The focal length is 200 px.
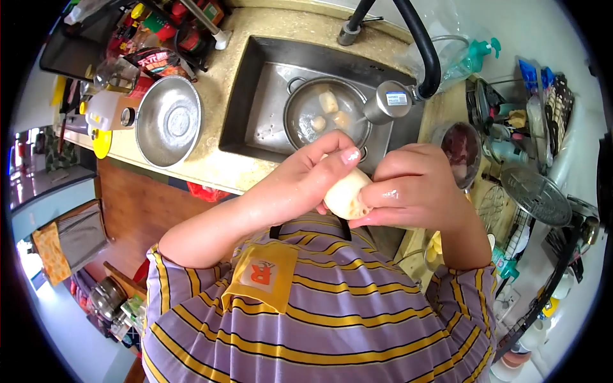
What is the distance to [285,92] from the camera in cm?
68.3

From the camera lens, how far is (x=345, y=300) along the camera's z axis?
0.685 feet

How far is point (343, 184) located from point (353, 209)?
27 mm

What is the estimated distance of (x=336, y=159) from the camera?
6.15 inches

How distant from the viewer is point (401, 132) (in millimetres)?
657

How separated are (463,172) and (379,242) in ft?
1.696

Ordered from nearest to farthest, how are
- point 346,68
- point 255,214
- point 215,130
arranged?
point 255,214 → point 215,130 → point 346,68

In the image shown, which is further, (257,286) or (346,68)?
(346,68)

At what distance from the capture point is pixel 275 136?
73.2 cm

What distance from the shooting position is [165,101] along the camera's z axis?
0.425 meters

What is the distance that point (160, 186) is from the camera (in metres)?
1.500

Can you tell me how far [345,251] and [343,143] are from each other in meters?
0.172

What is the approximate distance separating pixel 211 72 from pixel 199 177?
1.022ft

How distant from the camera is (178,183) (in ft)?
5.365

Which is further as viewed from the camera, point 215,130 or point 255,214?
point 215,130

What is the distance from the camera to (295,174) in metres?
0.185

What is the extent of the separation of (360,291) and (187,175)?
0.552 meters

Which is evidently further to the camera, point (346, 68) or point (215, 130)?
point (346, 68)

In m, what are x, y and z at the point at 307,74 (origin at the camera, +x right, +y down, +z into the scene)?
(-0.019, -0.414, 0.678)

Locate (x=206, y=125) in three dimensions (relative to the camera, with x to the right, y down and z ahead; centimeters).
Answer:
(-29.6, -16.2, 48.1)

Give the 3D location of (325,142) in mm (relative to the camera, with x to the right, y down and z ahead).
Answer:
(14, -42, 204)

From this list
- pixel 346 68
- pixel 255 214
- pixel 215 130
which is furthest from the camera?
pixel 346 68

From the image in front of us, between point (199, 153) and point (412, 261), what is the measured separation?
785 mm
